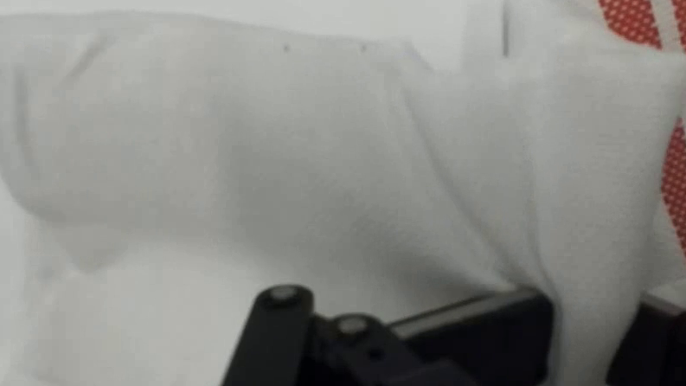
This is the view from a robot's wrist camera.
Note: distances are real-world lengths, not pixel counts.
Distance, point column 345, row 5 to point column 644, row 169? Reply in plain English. Measured in 3D, the distance from point column 345, row 5 to point column 644, row 169 is 3.8 inches.
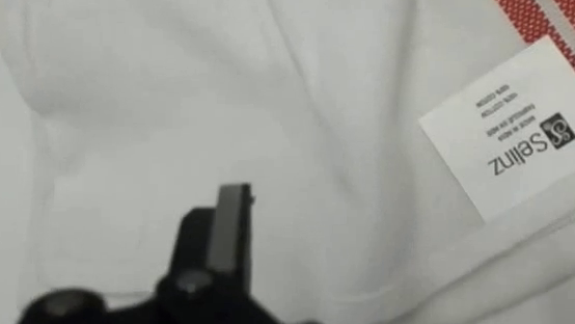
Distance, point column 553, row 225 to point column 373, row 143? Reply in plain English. Measured in 3D, the distance from point column 553, row 225 to point column 373, row 143 is 2.8 inches.
